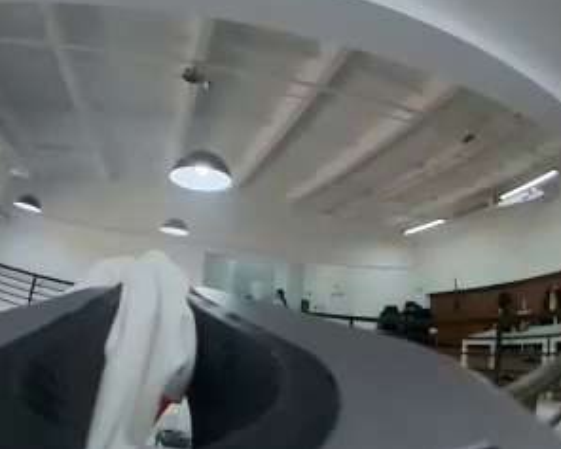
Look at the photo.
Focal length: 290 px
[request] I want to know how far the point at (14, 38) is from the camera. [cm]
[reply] About 156.5 cm.
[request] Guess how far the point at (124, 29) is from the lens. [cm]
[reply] About 203.0 cm.
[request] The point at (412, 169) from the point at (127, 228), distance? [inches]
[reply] About 205.8 in.
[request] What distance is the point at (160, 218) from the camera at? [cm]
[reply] About 534.6 cm.
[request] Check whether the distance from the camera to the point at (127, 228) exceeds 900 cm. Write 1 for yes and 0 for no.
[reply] 0
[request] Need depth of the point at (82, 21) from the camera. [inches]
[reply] About 71.2 in.
